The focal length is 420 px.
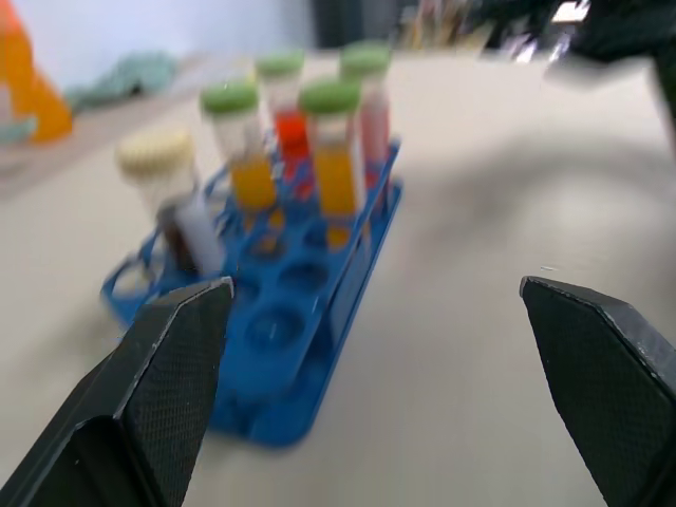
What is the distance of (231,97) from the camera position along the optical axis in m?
0.226

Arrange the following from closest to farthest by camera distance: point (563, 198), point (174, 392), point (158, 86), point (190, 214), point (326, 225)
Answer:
1. point (174, 392)
2. point (190, 214)
3. point (326, 225)
4. point (563, 198)
5. point (158, 86)

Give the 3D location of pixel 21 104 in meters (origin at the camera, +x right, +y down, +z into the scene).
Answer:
(-0.423, -0.202, 0.548)

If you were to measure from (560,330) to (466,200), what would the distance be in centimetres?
26.7

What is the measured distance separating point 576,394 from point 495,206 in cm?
26.8

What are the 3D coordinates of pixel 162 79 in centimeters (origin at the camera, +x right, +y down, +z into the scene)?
(-30.1, -29.9, 70.2)

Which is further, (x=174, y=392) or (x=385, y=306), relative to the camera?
(x=385, y=306)

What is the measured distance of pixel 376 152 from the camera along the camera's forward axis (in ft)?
0.945

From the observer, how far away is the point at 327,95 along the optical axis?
0.213 m

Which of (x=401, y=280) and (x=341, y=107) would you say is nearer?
(x=341, y=107)

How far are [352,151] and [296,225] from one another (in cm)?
5.6

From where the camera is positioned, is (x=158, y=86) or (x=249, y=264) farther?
(x=158, y=86)

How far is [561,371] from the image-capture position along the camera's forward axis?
8.5 centimetres

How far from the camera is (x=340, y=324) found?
8.98 inches

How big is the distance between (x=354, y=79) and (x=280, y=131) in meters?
0.073

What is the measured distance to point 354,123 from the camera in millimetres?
222

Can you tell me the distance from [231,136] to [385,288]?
0.435ft

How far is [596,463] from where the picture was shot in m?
0.073

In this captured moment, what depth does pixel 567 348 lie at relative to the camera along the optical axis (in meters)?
0.082

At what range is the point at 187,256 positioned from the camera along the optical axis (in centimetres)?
21.0

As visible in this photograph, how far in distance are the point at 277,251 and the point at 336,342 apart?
0.060m

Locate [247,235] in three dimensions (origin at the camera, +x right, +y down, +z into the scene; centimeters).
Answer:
(-5.5, -1.2, 25.1)

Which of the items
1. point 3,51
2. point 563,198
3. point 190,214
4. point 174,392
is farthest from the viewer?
point 3,51
